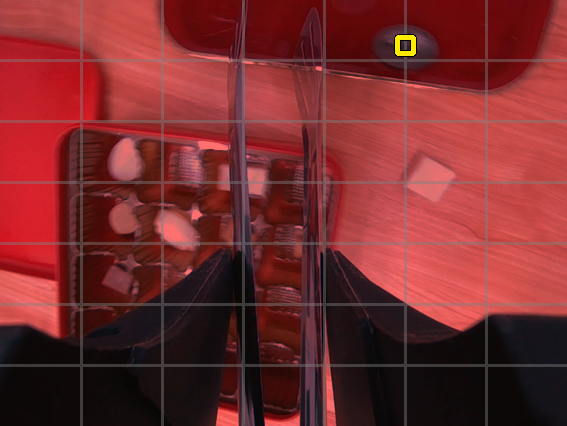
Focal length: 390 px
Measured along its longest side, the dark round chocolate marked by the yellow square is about 38 mm.
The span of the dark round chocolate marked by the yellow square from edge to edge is 26 mm.
